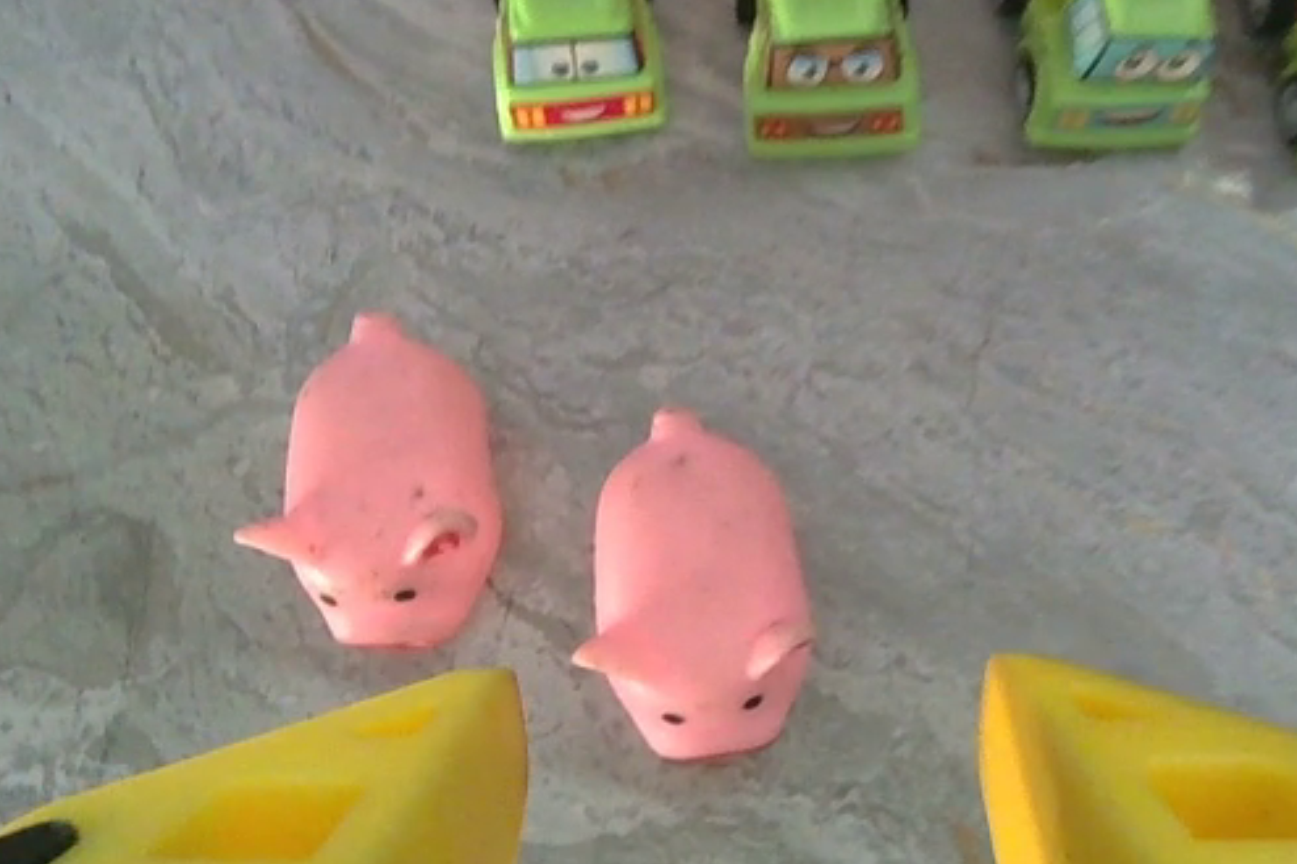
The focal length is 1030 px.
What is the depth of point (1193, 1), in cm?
15.7
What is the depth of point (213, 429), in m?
0.179
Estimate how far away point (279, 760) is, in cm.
7.3
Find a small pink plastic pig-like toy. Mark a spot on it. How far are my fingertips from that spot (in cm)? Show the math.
Where the fingertips would meet: pixel (752, 712), depth ≈ 9.3 cm
Small pink plastic pig-like toy: pixel (389, 521), depth ≈ 14.6 cm
Forward = object depth − fingertip depth = 14.6 − 9.3 = 5.3 cm
Right of the fingertips ≈ -5.1 cm
Down from the fingertips ≈ -0.7 cm
Straight-line distance = √(forward² + right² + down²) = √(5.3² + (-5.1)² + (-0.7)²) = 7.4 cm
